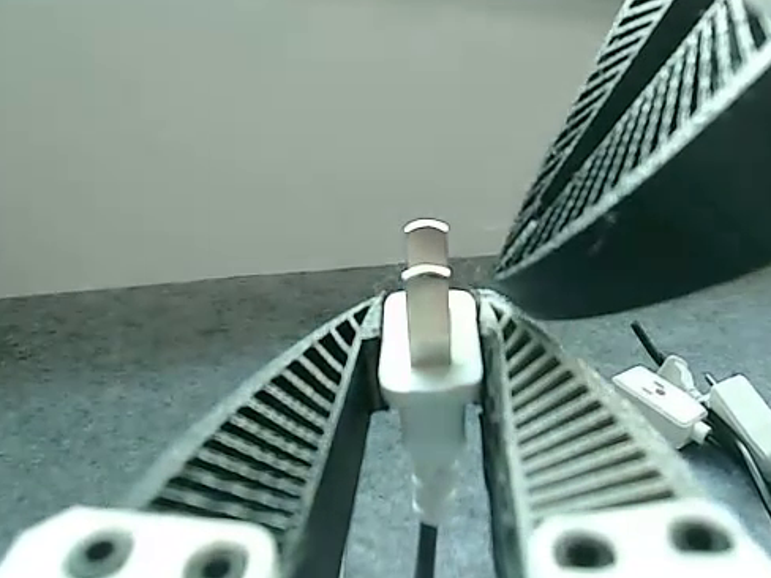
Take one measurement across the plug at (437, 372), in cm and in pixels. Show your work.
True size ≈ 1.6 cm
Endpoints: (378, 372), (482, 372)
Size in the image = 482 - 378 = 104 px
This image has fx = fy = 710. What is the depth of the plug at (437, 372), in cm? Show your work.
Distance from the camera = focal length * true size / size in the image = 710 * 1.6 / 104 = 10.9 cm
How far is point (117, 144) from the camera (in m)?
0.44
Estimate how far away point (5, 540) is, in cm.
27.0
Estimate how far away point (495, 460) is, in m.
0.10
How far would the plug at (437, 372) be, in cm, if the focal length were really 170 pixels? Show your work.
Distance from the camera = focal length * true size / size in the image = 170 * 1.6 / 104 = 2.6 cm
